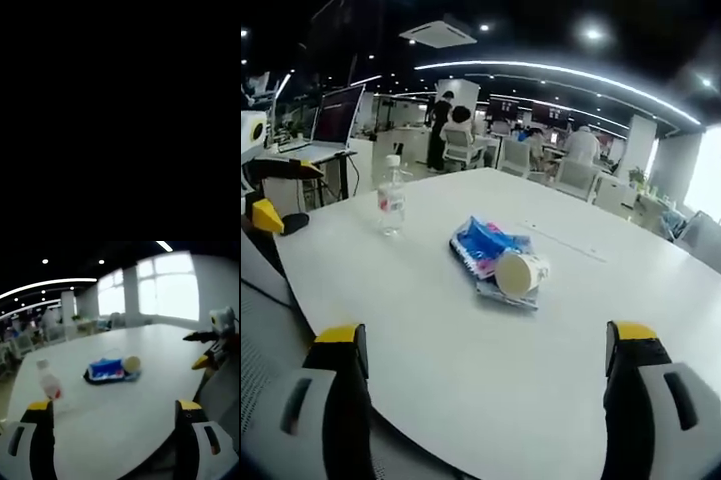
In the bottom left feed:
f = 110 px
- Can you measure the cup at [131, 363] to the bottle at [50, 384]? No need to be exact.
- 304 millimetres.
- In three-dimensional space, how far apart are the spot at [185, 424] and the spot at [114, 310]? No need to be exact.
- 4228 millimetres.
- Could you estimate how far the bottle at [50, 384] is from the camera? No need to be exact.
- 220 millimetres.
- In this picture, how far from the camera is the cup at [131, 363]? No need to be exact.
- 426 millimetres.
- How far away from the viewer does the spot at [79, 372] sit? No need to be exact.
- 488 millimetres.
- Please report the distance between the lens and the spot at [114, 310]. No need to be exact.
- 3778 millimetres.
